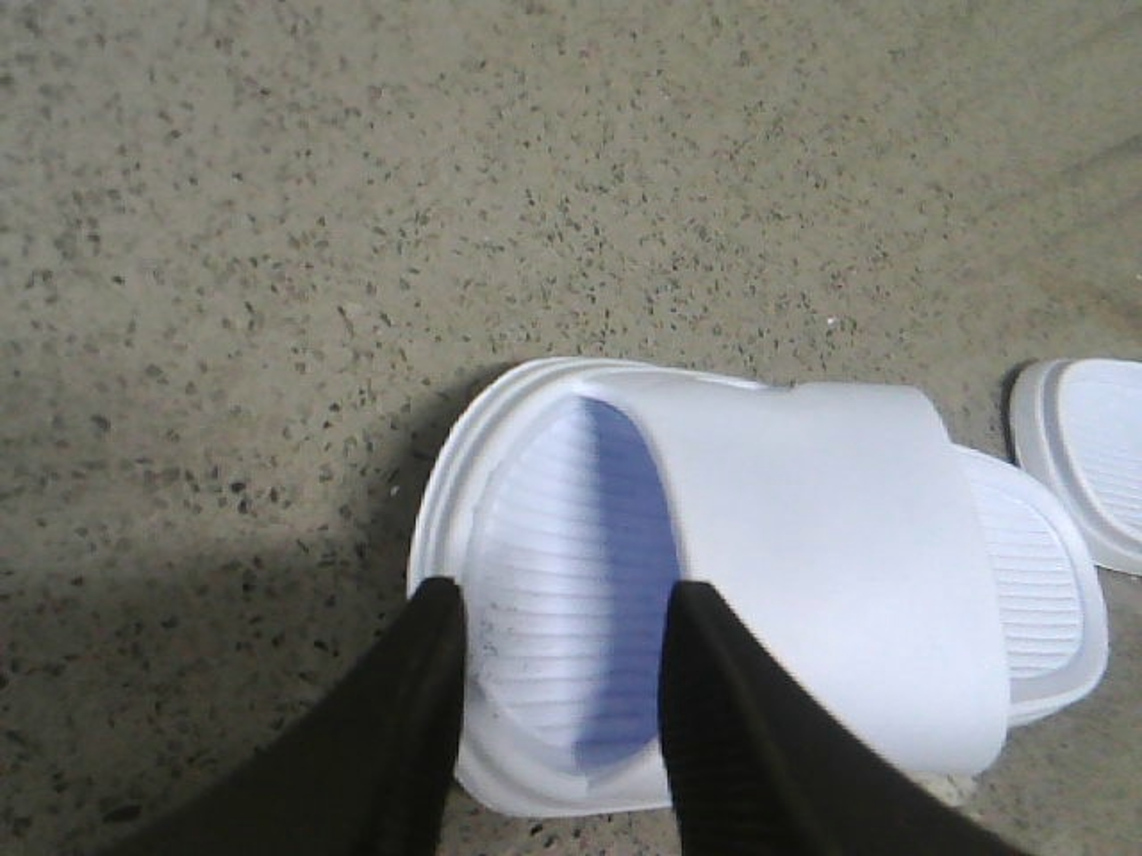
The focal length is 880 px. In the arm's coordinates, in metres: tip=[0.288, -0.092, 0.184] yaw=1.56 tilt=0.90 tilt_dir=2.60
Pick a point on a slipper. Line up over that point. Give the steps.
Slipper: at (596, 482)
Spot straight below the gripper: (359, 672)
Error right in the picture ≈ 0.039 m
Error up in the picture ≈ 0.039 m
Picture right, in the arm's axes = (cos(yaw), sin(yaw)) = (cos(1.56), sin(1.56)) = (0.011, 1.000)
Picture up, in the arm's axes = (-sin(yaw), cos(yaw)) = (-1.000, 0.011)
Move = error right · picture right + error up · picture up = 0.039 · (0.011, 1.000) + 0.039 · (-1.000, 0.011) = (-0.039, 0.039) m
New position = tip + move = (0.288, -0.092) + (-0.039, 0.039) = (0.249, -0.053) m
Length of the move = √((-0.039)² + 0.039²) = 0.055 m
Lined up to begin with (within 0.02 m)? 0.055 ≥ 0.02, so no
